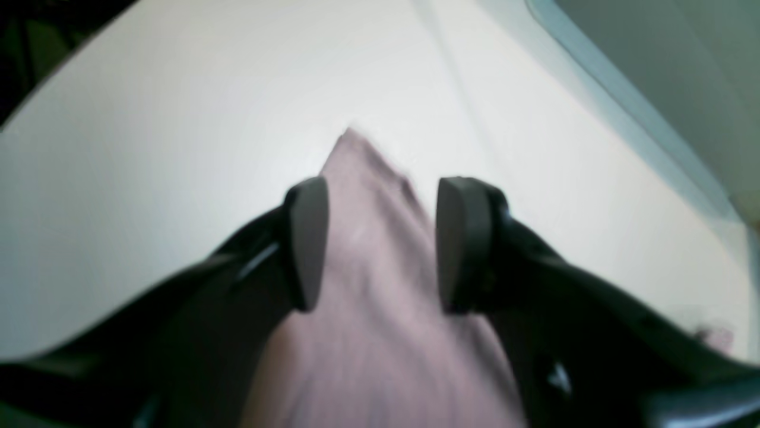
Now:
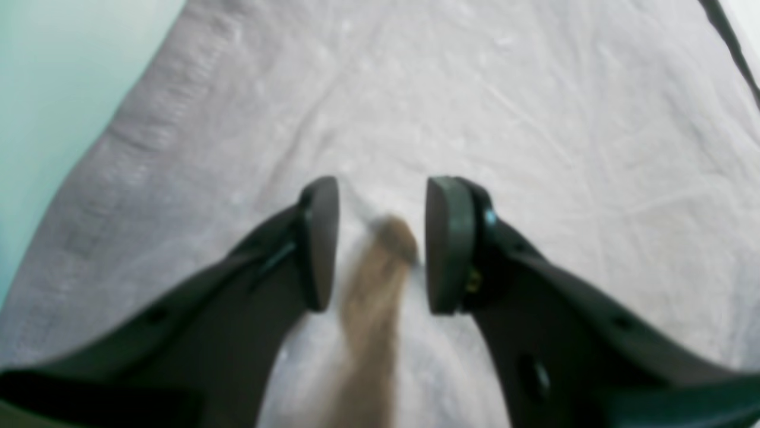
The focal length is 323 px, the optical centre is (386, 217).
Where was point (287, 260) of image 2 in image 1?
on the gripper
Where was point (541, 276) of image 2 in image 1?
on the gripper
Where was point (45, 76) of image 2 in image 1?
out of view
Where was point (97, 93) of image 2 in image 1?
out of view
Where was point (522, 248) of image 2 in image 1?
on the gripper
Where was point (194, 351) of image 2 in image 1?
on the gripper
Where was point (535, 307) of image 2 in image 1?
on the gripper
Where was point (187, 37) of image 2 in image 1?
out of view
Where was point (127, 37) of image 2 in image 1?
out of view
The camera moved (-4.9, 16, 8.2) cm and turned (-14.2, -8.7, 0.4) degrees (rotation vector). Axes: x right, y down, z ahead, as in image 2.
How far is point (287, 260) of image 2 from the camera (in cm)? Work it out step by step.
In image 1: it moves with the camera, so can't triangulate
Estimated depth ≈ 8.6 cm
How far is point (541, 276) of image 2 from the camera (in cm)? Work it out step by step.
In image 1: it moves with the camera, so can't triangulate
Estimated depth ≈ 7.0 cm
